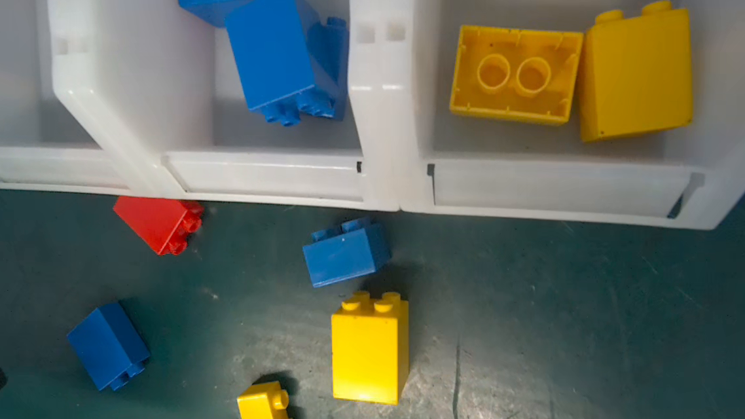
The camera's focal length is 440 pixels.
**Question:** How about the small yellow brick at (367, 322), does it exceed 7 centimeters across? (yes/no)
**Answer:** no

